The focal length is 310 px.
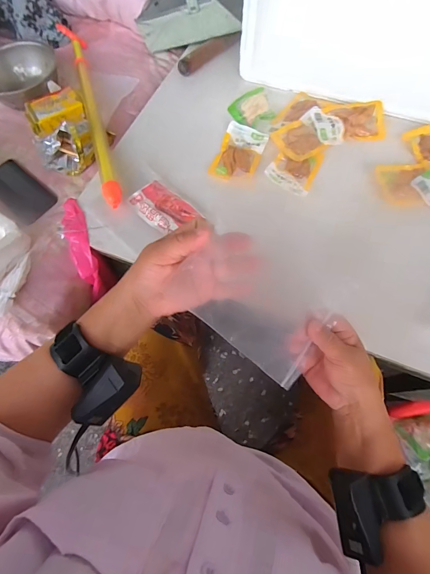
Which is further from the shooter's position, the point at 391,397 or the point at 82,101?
the point at 391,397

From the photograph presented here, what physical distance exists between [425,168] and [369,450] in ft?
1.652

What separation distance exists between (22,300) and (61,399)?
0.986ft

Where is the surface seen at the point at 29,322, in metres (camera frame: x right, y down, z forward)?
(-0.313, 0.060, 0.515)

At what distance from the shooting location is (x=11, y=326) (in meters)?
0.509

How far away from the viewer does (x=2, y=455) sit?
0.844 feet

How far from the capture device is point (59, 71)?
2.394 feet

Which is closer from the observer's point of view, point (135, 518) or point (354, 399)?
point (135, 518)

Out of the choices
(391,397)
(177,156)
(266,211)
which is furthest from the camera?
(391,397)

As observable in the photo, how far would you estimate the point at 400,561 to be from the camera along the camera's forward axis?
26.6 cm

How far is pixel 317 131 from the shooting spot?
1.941 ft

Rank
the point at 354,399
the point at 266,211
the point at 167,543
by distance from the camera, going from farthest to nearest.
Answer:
1. the point at 266,211
2. the point at 354,399
3. the point at 167,543

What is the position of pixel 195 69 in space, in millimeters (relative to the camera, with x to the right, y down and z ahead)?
(-43, -478, 673)

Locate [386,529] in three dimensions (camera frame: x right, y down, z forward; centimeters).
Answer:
(15.1, 21.4, 27.6)

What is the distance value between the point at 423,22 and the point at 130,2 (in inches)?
27.10

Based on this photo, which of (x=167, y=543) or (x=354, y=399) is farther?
(x=354, y=399)

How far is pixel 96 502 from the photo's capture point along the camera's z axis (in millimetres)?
221

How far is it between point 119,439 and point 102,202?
378 millimetres

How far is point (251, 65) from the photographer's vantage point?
0.630m

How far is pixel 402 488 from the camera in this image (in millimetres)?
283

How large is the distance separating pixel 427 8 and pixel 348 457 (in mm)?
943

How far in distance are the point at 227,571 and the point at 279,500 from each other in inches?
6.21

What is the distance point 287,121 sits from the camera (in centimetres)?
61.2
